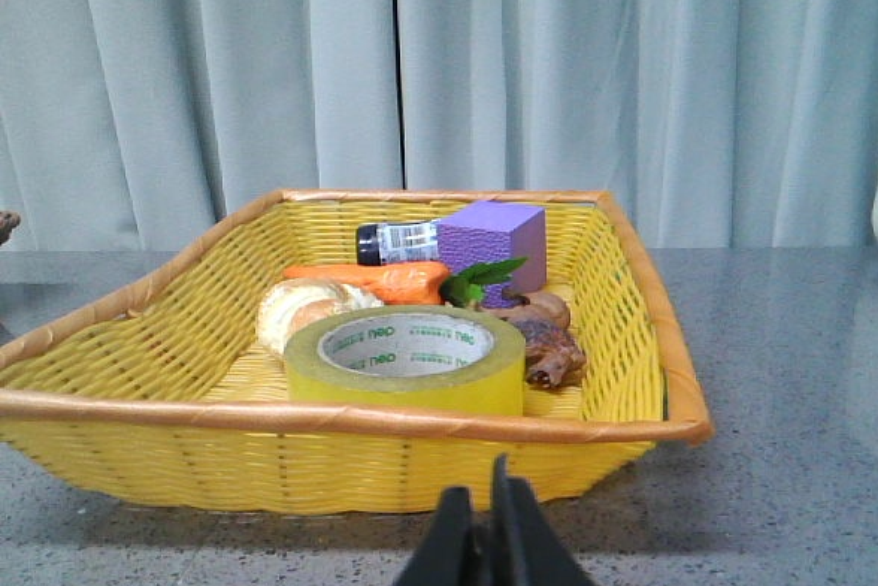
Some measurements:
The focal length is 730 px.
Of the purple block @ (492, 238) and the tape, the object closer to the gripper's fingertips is the tape.
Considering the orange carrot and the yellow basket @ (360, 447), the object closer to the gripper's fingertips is the yellow basket.
